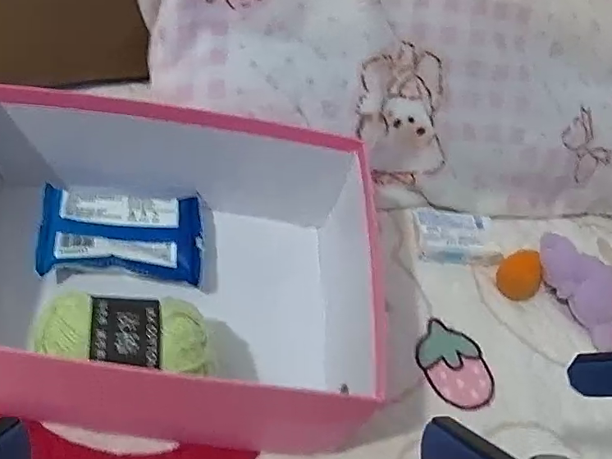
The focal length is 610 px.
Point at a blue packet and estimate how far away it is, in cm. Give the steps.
Location: (87, 231)
Edge pixels: (39, 229), (201, 241)
Apparent span = √((201 - 39)² + (241 - 229)²) = 162 px
True span ≈ 12.3 cm
Depth = focal length · true span / apparent span = 610 · 12.3 / 162 = 46.3 cm
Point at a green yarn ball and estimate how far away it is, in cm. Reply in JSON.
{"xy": [64, 319], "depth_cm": 35.9}
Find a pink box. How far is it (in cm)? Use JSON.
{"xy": [292, 301], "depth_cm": 47.6}
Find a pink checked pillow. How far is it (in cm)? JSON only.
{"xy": [488, 1], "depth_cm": 45.3}
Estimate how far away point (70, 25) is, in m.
0.483
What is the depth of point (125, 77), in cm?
54.8
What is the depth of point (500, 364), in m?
0.468
